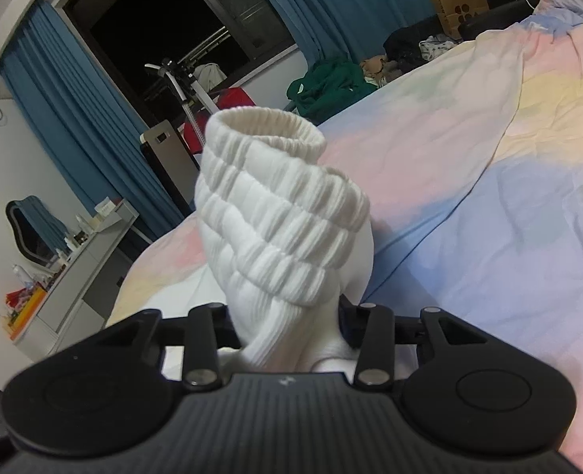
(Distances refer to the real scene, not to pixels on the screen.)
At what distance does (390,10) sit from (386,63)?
0.479 meters

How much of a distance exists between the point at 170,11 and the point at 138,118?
32.35 inches

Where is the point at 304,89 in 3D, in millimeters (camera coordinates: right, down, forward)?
(70, -751, 1367)

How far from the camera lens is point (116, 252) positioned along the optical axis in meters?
2.107

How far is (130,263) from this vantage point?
2.193 metres

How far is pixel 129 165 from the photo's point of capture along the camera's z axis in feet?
6.108

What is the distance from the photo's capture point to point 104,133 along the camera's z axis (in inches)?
67.36

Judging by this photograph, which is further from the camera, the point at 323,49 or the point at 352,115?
the point at 323,49

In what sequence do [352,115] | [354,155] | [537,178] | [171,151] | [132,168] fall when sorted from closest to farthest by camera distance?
[537,178], [354,155], [352,115], [171,151], [132,168]

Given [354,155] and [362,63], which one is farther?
[362,63]

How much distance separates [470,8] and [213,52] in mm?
1800

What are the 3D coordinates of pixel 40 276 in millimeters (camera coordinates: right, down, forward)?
(-1502, 258, 1278)

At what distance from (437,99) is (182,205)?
3.453 feet

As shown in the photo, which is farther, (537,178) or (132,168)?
(132,168)

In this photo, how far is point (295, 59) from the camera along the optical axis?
160.4cm

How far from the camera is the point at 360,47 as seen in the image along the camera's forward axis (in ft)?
4.872

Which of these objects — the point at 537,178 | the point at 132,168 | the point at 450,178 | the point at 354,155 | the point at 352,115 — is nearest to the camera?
the point at 537,178

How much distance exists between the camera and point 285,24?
1.420 meters

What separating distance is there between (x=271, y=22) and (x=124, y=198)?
1.660m

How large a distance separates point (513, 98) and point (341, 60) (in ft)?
4.274

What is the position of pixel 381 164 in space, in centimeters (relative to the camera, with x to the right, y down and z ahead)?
(14.6, -11.7, 45.4)

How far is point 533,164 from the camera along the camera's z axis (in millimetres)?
262

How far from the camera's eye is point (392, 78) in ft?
3.982
